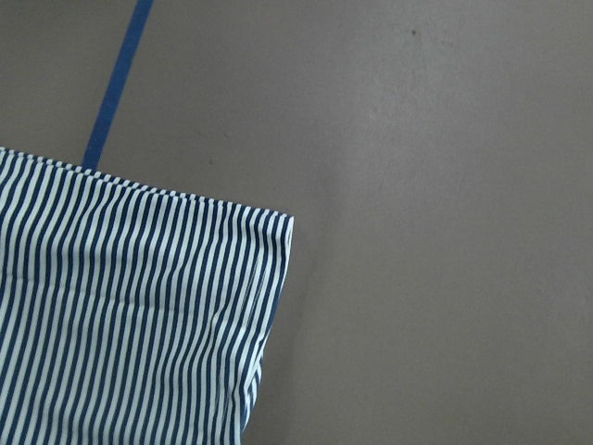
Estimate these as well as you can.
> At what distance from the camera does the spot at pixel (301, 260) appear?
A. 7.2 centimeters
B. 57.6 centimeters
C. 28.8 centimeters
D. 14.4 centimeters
C
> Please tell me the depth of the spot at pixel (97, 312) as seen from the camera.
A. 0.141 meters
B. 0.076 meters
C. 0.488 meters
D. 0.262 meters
D
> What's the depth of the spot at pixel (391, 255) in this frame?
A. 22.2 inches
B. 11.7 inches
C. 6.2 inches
B
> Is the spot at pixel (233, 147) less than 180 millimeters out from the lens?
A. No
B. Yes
A
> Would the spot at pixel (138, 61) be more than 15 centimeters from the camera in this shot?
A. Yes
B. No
A
